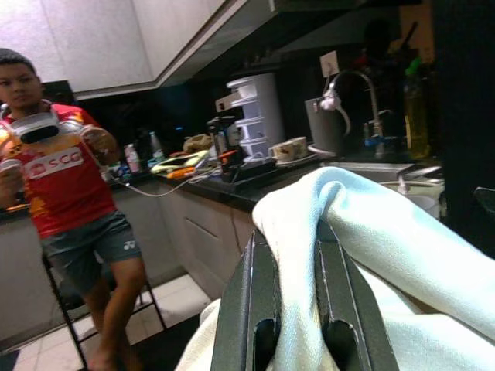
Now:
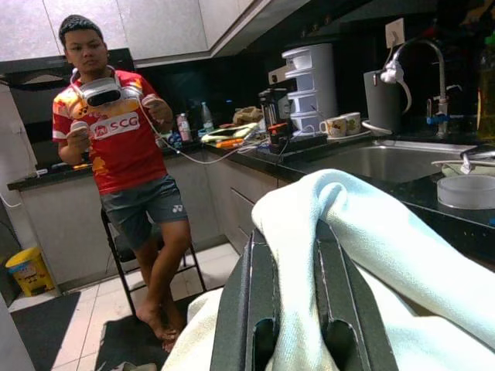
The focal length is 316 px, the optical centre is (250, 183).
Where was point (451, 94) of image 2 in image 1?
[383, 118]
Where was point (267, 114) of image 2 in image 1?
[217, 141]
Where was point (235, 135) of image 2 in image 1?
[186, 164]
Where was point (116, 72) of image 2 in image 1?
[53, 106]
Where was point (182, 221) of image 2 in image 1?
[136, 258]
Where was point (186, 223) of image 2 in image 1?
[140, 260]
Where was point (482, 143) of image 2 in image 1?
[415, 162]
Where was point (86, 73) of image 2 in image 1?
[17, 108]
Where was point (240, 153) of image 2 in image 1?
[192, 183]
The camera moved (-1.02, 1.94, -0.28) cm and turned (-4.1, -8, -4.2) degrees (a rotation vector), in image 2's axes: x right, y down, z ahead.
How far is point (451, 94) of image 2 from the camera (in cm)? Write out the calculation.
Same point in image 1: (383, 118)
Lens distortion: small
Without the rotation = (383, 118) rotated by (4.1, 8, 4.2) degrees = (447, 101)
Shift in y = 101 - 94 = 7 px, too small to triangulate
Estimated depth ≈ 91.2 cm
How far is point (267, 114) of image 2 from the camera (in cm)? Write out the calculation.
Same point in image 1: (217, 141)
Lens distortion: small
Without the rotation = (217, 141) rotated by (4.1, 8, 4.2) degrees = (265, 117)
Shift in y = 117 - 114 = 3 px, too small to triangulate
Estimated depth ≈ 152.8 cm
